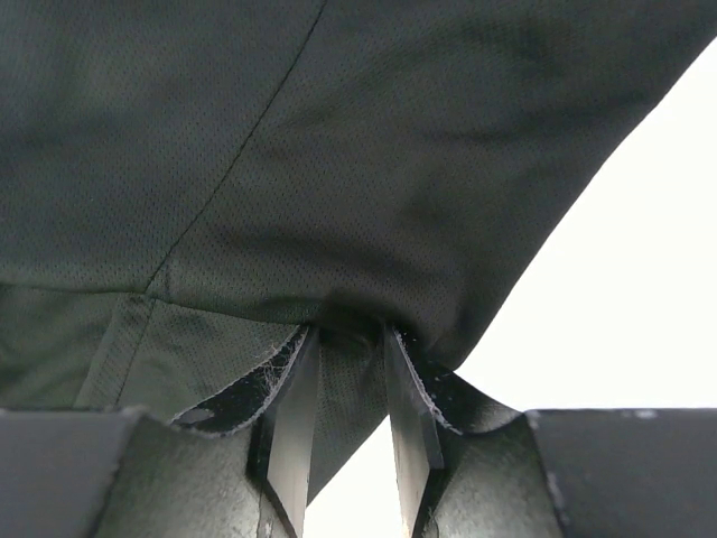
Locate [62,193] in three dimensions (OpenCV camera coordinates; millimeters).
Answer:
(-96, -25, 142)

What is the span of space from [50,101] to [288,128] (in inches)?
2.97

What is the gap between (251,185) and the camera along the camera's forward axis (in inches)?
5.20

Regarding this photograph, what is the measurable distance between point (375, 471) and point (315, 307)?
0.261 ft

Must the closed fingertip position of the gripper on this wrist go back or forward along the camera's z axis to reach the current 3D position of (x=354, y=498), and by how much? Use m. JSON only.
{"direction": "forward", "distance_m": 0.030}

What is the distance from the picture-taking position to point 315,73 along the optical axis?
0.124 meters

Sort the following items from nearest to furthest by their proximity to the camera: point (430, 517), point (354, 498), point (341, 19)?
point (430, 517), point (341, 19), point (354, 498)

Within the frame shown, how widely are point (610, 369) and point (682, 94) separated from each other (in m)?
0.092

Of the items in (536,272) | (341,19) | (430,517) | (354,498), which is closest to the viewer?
(430,517)

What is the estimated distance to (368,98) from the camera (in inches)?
4.98

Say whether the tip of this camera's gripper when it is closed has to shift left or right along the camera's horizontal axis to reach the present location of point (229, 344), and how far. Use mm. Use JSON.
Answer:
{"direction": "left", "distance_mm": 41}

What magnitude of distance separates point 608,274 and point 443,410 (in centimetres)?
10.0

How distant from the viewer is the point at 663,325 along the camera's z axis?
5.89 inches

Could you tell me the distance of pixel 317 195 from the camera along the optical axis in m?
0.132

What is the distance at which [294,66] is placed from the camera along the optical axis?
12.5 cm

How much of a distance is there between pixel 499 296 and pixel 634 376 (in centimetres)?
6.1

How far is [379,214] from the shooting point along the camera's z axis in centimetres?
13.3

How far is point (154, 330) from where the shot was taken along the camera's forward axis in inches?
5.79

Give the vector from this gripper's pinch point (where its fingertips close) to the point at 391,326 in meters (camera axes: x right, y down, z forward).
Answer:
(0.013, -0.003, -0.014)

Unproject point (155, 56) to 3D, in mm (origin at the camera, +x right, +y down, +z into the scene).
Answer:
(-60, -64, 129)

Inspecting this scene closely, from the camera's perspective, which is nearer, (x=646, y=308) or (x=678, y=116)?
(x=678, y=116)

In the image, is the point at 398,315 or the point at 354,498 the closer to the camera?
the point at 398,315

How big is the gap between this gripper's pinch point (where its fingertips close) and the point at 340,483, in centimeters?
7.1

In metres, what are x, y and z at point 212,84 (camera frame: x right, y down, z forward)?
(-0.043, -0.055, 0.130)

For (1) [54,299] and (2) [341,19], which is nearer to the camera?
(2) [341,19]

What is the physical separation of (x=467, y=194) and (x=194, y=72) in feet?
0.296

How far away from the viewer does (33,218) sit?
14.3cm
